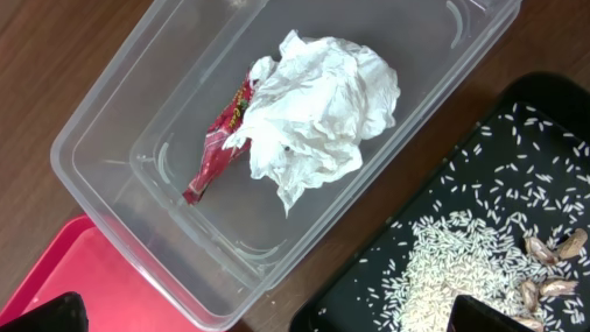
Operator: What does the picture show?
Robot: It shows a clear plastic bin with a crumpled tissue and a red wrapper inside, next to a black tray of white grains and a pinkish-red tray.
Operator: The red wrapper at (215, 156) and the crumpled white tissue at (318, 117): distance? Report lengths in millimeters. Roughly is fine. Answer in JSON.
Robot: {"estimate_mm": 97}
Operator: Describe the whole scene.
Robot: A clear plastic container on a brown wood-grain surface holds a crumpled white tissue and a red wrapper. To the right, a black tray has white rice-like grains scattered and heaped on it, along with a few brown pieces. Part of a bright pinkish-red tray shows at the lower left, and dark gripper tips poke in at the bottom edge.
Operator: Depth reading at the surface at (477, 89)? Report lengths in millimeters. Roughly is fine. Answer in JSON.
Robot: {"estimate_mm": 313}
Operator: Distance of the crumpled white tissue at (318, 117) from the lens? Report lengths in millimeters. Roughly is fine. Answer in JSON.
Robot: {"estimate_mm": 297}
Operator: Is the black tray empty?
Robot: No, it has white grains and some brown pieces on it.
